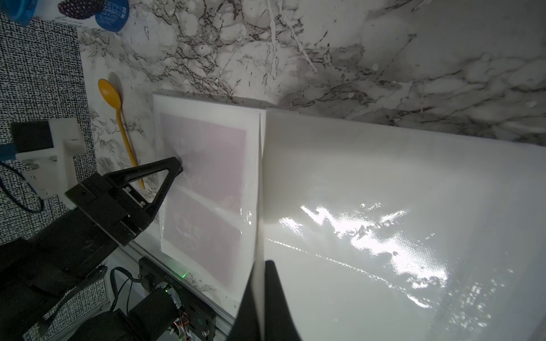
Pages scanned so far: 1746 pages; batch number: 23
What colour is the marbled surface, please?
The marbled surface is white and grey with darker veins.
Say whether the point at <52, 83> is located less than 64 cm from the camera that shot this. True or false?
True
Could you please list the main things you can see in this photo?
A spoon, a large white glossy object, a robot gripper, cables, a marbled surface and a blue-rimmed container.
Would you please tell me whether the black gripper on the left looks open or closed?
It looks closed, or nearly so.
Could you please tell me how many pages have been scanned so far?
1746 pages
